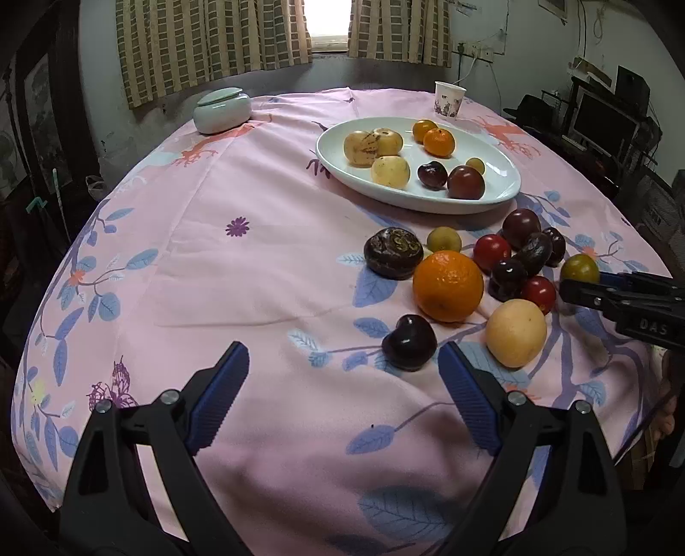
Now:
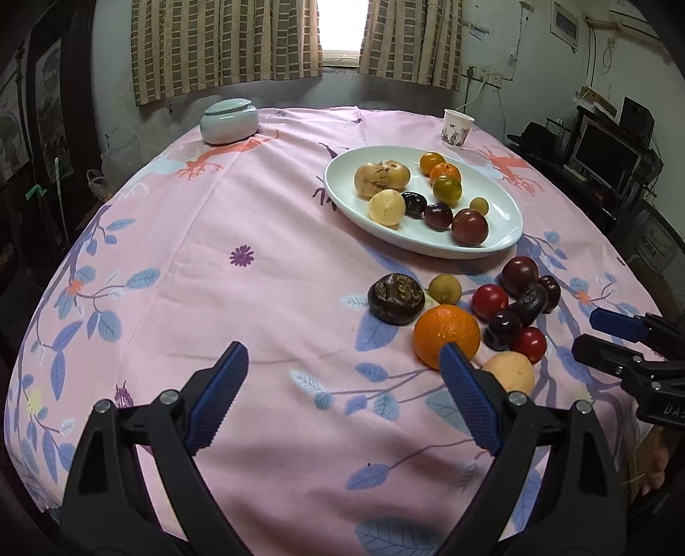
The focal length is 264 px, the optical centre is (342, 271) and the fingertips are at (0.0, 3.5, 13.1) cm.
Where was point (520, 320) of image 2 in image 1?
[525, 268]
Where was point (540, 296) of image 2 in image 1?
[543, 243]
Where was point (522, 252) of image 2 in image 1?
[522, 207]
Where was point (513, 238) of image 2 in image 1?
[511, 192]
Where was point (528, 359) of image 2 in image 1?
[537, 308]
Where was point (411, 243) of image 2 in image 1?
[406, 199]
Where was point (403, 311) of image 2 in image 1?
[400, 262]
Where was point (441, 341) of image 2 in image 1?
[440, 286]
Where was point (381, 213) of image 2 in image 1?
[374, 175]
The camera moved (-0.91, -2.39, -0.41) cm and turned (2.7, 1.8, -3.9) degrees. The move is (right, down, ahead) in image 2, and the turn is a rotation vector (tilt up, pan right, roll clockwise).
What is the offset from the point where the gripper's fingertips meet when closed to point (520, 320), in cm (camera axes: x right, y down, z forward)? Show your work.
Same point in image 1: (525, 268)
Lens distortion: too large to triangulate
Estimated depth ≈ 17.0 cm
Right of the camera ≈ 14.0 cm
Down from the camera ≈ 3.9 cm
Offset = (right, down, depth) - fingertips = (14.0, 3.9, 17.0) - (0.0, 3.5, 13.1) = (14.0, 0.4, 3.9) cm
Would the fingertips close on that exact spot? no
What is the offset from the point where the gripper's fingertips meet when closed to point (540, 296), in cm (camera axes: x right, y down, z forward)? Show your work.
Same point in image 1: (543, 243)
Lens distortion: too large to triangulate
Estimated depth ≈ 17.1 cm
Right of the camera ≈ 16.2 cm
Down from the camera ≈ 2.1 cm
Offset = (right, down, depth) - fingertips = (16.2, 2.1, 17.1) - (0.0, 3.5, 13.1) = (16.2, -1.4, 4.0) cm
Would the fingertips close on that exact spot? no
